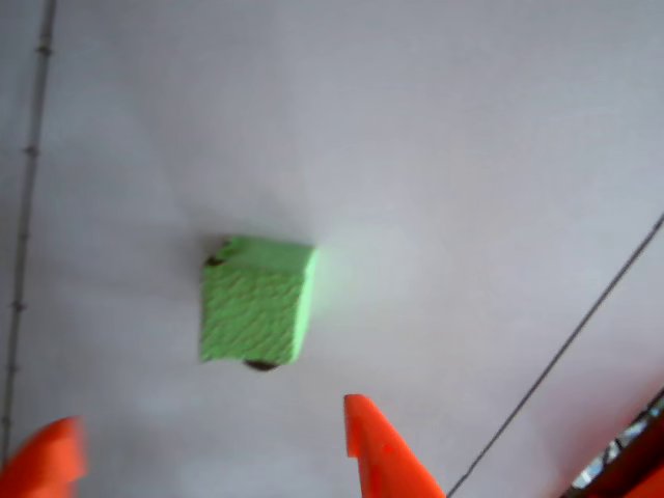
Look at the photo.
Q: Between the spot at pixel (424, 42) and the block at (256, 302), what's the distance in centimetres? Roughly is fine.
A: 10 cm
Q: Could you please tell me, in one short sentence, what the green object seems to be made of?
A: It seems to be made of a foam-like material with a textured surface.
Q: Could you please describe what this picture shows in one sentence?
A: A green block with a textured face and dark marks rests on a pale surface crossed by thin dark lines, with orange-red gripper tips at the bottom edge.
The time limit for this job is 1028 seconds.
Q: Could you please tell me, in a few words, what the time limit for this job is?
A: 1028 seconds
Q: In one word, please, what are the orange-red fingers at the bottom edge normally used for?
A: Gripping
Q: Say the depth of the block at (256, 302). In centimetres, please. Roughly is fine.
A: 11 cm
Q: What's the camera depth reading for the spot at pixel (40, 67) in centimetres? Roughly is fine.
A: 13 cm
